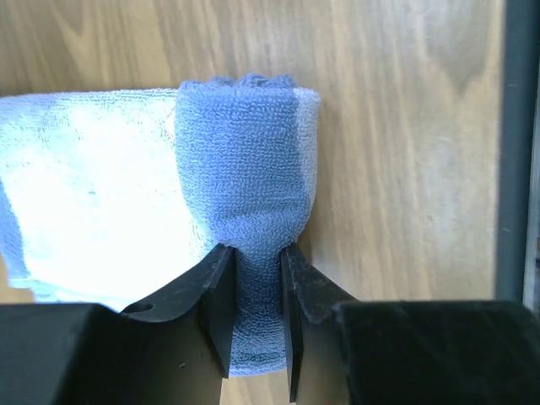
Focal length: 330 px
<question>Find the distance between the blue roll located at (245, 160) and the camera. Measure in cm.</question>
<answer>around 12.4 cm</answer>
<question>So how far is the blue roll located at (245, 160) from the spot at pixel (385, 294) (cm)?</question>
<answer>around 10.0 cm</answer>
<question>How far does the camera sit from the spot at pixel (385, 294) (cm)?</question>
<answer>around 16.5 cm</answer>
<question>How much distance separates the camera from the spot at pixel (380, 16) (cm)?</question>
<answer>around 13.3 cm</answer>
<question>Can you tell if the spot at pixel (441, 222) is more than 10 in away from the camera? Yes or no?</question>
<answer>no</answer>
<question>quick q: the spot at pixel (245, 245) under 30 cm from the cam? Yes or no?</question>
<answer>yes</answer>
